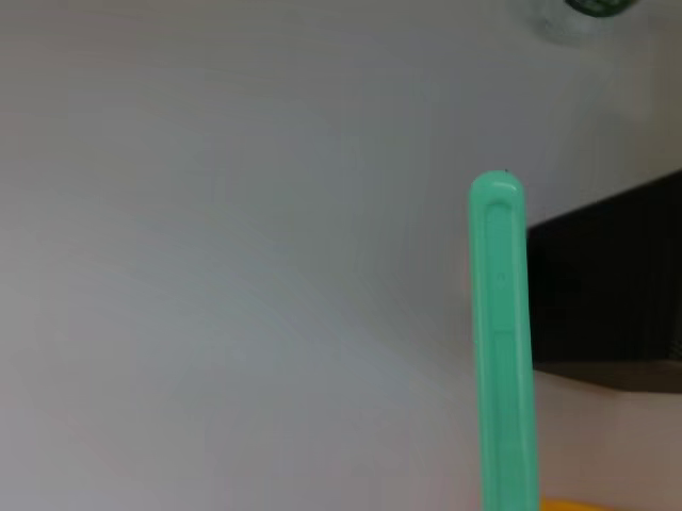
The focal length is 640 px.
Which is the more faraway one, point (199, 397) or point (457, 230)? Point (457, 230) sits farther back.
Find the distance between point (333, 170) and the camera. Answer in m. It's 0.302 meters away.
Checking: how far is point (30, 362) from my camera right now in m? I'd say 0.255 meters.
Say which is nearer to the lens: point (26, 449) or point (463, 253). Point (26, 449), I think.
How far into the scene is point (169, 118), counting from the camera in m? Somewhere near 0.285 meters.
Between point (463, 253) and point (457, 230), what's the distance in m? Looks like 0.012 meters.
